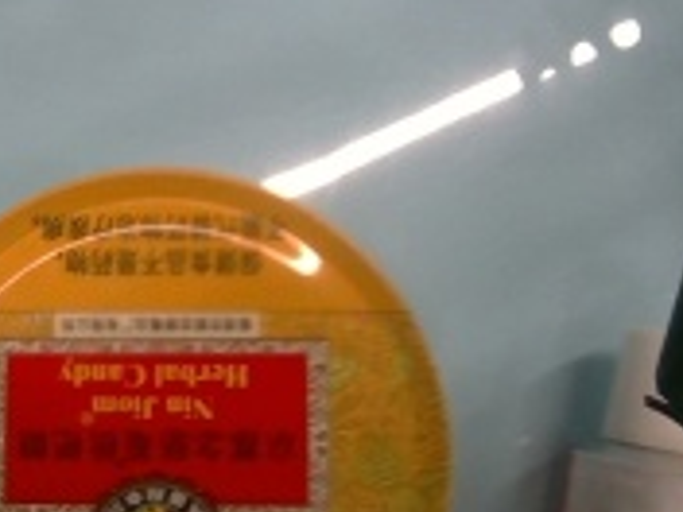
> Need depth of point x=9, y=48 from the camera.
roughly 0.128 meters
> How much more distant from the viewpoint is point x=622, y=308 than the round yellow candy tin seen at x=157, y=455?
roughly 0.042 meters
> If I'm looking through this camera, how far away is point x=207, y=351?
roughly 0.099 meters
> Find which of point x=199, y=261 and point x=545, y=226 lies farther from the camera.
point x=545, y=226
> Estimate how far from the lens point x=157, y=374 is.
roughly 0.098 meters
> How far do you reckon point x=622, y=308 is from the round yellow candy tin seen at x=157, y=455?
roughly 0.078 meters
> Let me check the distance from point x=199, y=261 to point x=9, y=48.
roughly 0.056 meters
